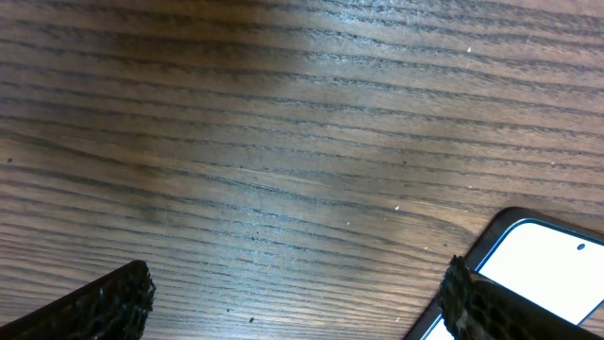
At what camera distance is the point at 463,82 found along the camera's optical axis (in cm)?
9.8

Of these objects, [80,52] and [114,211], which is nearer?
[80,52]

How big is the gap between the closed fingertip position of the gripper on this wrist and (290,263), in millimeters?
28

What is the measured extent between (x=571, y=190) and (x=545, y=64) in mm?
57

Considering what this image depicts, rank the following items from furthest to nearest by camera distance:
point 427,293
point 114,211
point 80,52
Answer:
point 427,293 → point 114,211 → point 80,52

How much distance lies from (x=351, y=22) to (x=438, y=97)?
1.48 inches

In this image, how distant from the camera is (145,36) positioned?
83mm

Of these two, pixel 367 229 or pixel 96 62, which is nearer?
pixel 96 62

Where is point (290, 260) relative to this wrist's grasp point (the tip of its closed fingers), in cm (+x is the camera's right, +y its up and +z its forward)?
(-0.4, -0.2, 2.7)

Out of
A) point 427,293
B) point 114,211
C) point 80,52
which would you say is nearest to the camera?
point 80,52

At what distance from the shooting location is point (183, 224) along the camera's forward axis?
109 mm

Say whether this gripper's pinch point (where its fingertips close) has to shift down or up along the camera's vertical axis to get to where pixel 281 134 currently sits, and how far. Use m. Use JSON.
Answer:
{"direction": "up", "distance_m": 0.045}

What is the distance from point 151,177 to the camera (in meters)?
0.100

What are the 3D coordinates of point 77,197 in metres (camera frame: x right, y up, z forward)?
(-0.074, -0.009, 0.101)

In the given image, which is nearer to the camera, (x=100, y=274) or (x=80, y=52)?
(x=80, y=52)

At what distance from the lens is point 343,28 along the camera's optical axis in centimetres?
8.7

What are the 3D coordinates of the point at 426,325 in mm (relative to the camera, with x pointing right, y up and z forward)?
(58, -72, 143)

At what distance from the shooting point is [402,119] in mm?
101

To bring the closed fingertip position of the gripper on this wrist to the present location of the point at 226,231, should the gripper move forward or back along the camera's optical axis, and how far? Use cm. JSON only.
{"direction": "forward", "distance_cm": 1.8}

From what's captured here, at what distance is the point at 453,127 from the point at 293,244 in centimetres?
7.1

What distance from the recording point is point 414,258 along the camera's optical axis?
0.129 meters

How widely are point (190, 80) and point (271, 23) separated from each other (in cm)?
2.8

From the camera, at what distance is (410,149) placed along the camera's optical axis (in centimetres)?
10.6

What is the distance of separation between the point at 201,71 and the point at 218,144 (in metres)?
0.023

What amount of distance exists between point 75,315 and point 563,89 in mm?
154

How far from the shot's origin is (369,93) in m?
0.096

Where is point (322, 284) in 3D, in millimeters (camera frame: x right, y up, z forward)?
(8, -48, 130)
